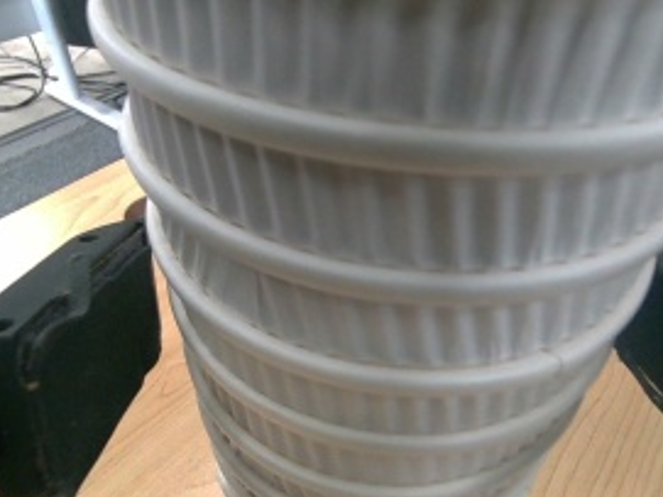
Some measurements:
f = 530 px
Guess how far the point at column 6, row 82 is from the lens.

1909 mm

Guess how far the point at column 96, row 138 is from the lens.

1650 mm

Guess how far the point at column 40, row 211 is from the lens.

413 mm

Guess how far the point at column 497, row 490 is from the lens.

73 mm

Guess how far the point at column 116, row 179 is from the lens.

444 mm

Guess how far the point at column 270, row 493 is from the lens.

74 mm

